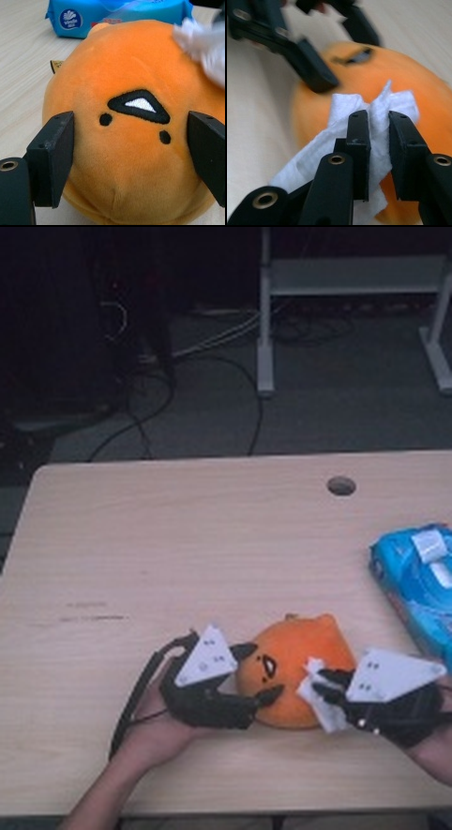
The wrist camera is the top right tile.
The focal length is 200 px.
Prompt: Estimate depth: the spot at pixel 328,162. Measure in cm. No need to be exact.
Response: approximately 7 centimeters

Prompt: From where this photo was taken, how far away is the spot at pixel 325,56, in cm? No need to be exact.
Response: approximately 15 centimeters

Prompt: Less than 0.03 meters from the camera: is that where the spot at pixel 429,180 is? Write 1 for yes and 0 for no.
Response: 0

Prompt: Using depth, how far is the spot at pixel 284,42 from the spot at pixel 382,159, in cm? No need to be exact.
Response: approximately 9 centimeters

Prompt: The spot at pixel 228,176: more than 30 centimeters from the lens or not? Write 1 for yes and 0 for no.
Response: 0

